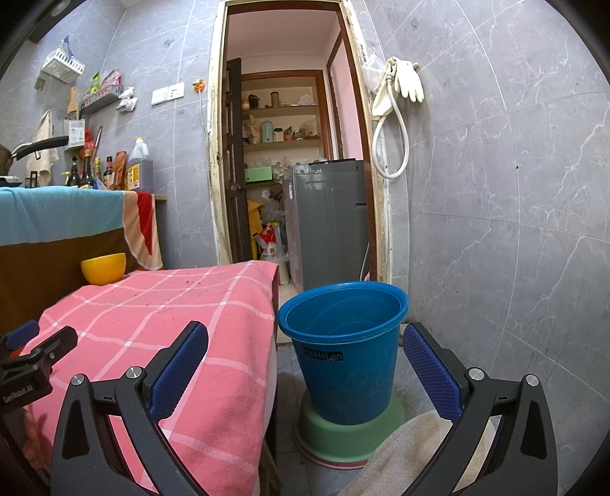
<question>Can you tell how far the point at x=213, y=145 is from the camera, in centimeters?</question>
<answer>84.7 centimeters</answer>
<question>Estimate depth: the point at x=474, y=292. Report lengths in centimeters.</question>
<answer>58.9 centimeters</answer>
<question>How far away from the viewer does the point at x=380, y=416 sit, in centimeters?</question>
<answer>42.7 centimeters</answer>
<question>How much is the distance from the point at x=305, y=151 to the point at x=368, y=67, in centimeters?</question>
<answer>140.5 centimeters</answer>
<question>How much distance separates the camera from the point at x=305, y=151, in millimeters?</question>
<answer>2143 millimeters</answer>
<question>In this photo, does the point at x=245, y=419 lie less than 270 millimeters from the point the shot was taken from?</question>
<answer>yes</answer>
